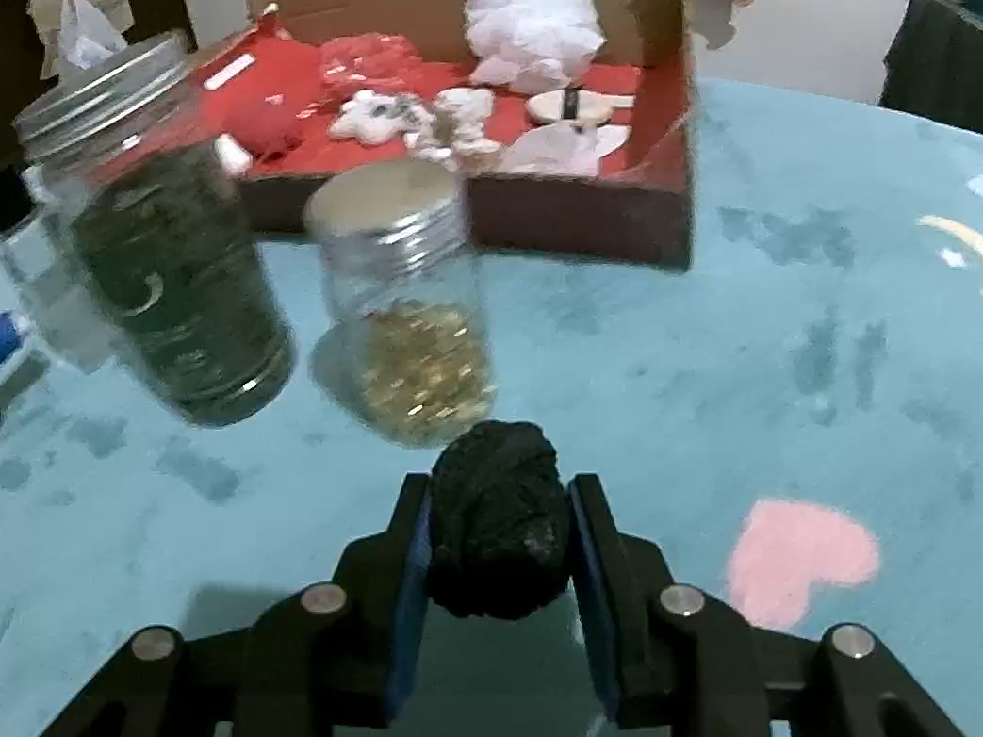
Q: How wide is the black fuzzy ball at (496,536) from the gripper's point of view?
A: 1.1 inches.
Q: Which of these two is further from the camera: the white fluffy ball at (533,32), the black fuzzy ball at (496,536)?
A: The white fluffy ball.
Q: Which is further into the scene, the pink heart or the open cardboard box?
A: The open cardboard box.
